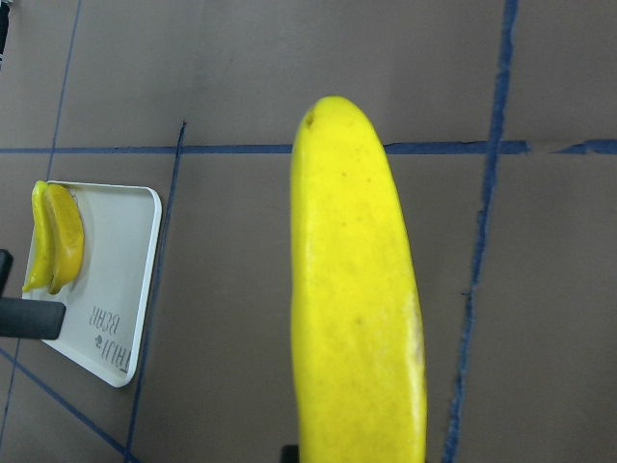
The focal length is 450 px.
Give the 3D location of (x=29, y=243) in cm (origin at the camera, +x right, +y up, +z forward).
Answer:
(-53.9, -2.6, 85.5)

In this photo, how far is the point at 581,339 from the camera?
28.9 centimetres

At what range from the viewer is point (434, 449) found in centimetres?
33.8

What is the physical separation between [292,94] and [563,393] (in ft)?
1.184

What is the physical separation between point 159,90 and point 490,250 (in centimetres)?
50.9

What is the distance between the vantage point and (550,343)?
29.9 centimetres

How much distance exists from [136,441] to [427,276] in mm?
446

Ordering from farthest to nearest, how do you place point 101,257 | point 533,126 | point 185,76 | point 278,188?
point 101,257
point 185,76
point 278,188
point 533,126

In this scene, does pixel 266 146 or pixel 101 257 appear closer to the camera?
pixel 266 146

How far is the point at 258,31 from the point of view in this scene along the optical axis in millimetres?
518

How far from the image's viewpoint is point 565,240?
301 mm

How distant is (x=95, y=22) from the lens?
792mm

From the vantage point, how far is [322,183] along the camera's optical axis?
0.131 m

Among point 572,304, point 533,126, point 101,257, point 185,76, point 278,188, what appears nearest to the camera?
point 572,304

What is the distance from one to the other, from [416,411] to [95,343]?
0.658 m

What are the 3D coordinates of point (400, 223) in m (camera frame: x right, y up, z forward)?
(0.027, 0.002, 0.131)

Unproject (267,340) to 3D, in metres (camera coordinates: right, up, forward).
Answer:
(-0.043, -0.112, 0.455)

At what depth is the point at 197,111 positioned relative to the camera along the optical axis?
1.881 feet

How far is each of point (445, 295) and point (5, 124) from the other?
3.592 feet

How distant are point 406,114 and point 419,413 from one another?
0.318 meters

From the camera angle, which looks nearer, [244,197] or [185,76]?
[244,197]

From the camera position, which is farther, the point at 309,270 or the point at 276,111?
the point at 276,111

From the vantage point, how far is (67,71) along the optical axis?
845mm
